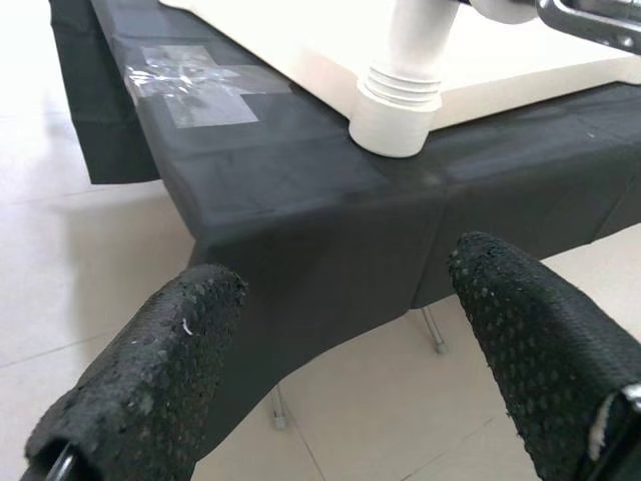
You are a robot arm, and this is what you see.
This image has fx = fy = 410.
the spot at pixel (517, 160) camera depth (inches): 12.0
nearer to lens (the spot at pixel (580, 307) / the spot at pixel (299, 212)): spot at pixel (580, 307)
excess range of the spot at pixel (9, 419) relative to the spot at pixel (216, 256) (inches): 19.8
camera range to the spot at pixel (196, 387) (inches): 2.9
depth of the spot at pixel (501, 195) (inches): 11.5
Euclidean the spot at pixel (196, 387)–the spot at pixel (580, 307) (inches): 2.7
